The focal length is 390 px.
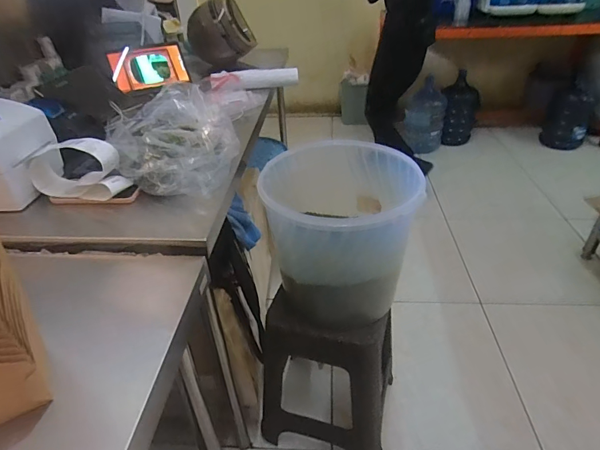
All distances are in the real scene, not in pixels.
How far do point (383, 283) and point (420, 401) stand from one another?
66.4 cm

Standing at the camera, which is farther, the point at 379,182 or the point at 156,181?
the point at 379,182

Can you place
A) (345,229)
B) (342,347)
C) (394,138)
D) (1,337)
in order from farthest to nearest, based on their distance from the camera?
1. (394,138)
2. (342,347)
3. (345,229)
4. (1,337)

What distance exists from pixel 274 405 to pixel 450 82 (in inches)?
91.96

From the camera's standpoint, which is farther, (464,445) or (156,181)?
(464,445)

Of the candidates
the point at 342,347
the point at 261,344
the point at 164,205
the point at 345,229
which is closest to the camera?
the point at 345,229

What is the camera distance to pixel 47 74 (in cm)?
127.4

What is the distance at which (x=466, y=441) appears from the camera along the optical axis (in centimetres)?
119.6

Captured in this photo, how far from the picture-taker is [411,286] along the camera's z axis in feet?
5.570

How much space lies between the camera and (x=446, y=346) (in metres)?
1.369

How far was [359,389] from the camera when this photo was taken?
3.141 ft

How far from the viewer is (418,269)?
1734 mm

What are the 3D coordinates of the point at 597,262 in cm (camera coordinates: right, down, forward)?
(130.1, 16.4, 170.3)

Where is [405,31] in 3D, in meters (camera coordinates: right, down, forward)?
(0.526, -0.970, 1.952)

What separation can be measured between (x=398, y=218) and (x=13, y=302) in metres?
0.572

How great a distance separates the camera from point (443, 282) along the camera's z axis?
5.808 feet

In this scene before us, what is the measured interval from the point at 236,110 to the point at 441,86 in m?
1.910

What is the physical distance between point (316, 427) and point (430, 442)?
1.349 ft

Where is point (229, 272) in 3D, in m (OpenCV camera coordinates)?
(-0.165, 0.111, 0.918)

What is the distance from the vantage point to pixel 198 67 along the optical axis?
6.087ft

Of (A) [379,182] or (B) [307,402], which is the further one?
(B) [307,402]

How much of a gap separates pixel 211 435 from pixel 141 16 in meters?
1.360

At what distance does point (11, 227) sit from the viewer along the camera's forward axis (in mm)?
731
